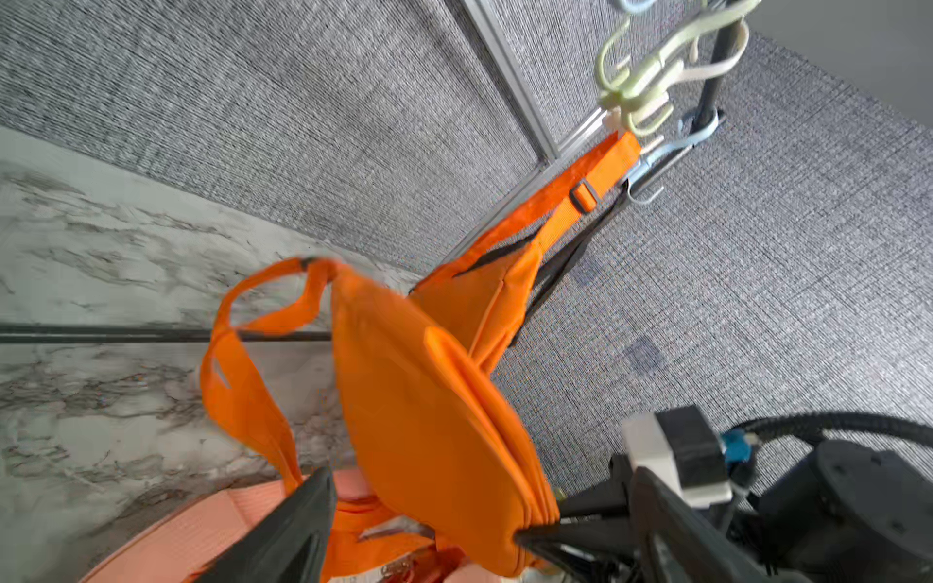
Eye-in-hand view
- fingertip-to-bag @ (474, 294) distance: 0.22 m.
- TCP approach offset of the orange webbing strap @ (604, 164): 0.25 m.
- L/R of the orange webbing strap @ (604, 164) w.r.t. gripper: Right.
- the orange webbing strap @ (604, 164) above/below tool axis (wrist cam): Up 0.05 m.
